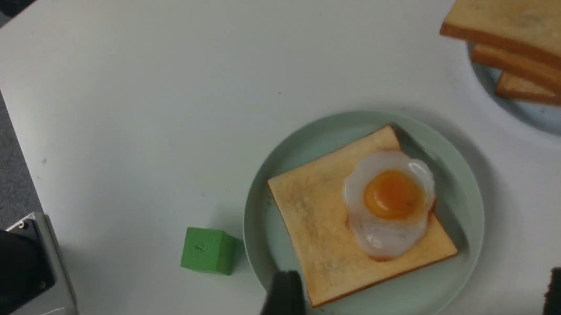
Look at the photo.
How wide does the hand have to open to take the green cube?
A: 4.5 cm
B: 9.1 cm
C: 18.3 cm
D: 2.2 cm
Answer:
A
Guess how far the green cube is from the lens.
A: 82.2 cm
B: 19.5 cm
C: 168.7 cm
D: 40.0 cm
Answer:
D
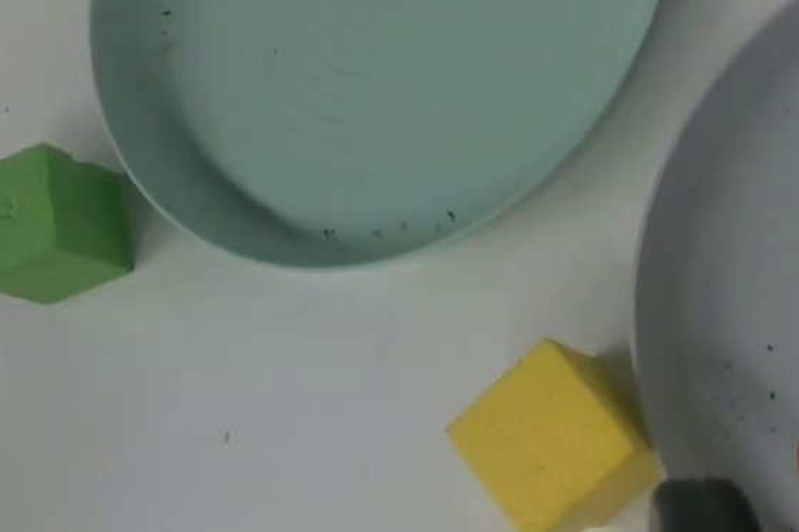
How wide does the hand have to open to take the yellow block?
A: 6.9 cm
B: 3.7 cm
C: 13.2 cm
D: 1.9 cm
Answer:
B
Guess how far the green cube is from the lens.
A: 37.6 cm
B: 22.3 cm
Answer:
A
